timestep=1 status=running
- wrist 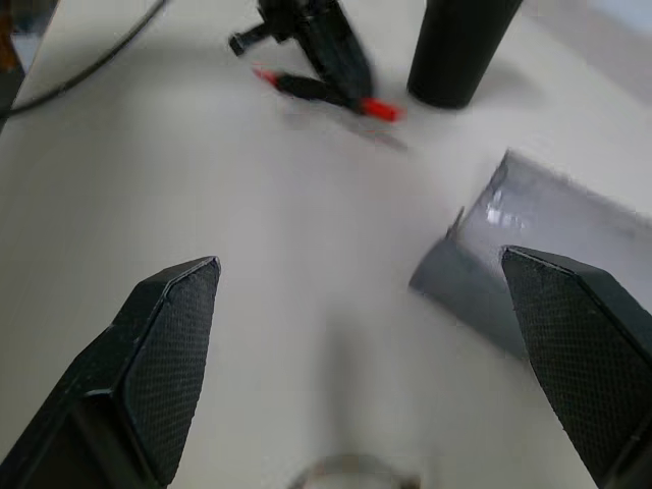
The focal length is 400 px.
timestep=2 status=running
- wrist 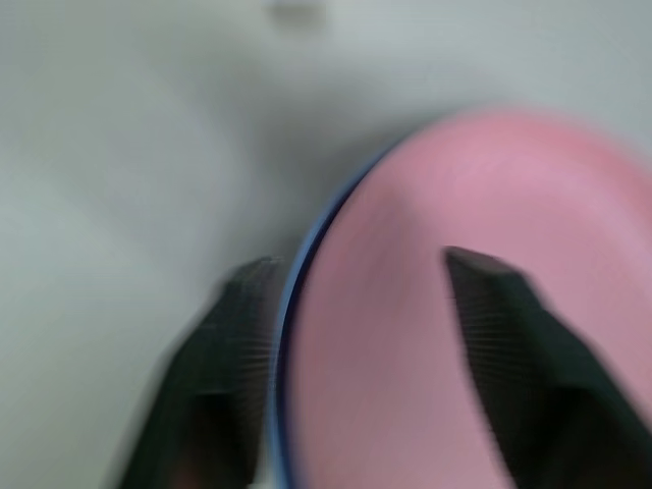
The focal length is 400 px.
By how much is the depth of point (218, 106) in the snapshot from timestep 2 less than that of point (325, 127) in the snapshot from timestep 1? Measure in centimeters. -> 15.6
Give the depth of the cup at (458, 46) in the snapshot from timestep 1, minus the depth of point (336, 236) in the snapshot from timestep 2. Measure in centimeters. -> 17.1
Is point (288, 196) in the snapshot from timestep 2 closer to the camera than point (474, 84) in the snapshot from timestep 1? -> yes
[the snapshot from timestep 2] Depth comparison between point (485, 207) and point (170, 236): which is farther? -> point (485, 207)
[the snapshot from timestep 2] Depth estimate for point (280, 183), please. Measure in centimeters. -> 15.1
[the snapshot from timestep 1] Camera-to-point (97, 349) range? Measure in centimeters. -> 6.1
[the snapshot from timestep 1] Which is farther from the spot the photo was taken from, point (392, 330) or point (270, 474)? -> point (392, 330)
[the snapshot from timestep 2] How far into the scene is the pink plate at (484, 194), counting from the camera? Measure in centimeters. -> 16.6
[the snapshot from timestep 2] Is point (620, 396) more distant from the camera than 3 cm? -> yes
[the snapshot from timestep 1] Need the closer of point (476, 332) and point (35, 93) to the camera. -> point (476, 332)
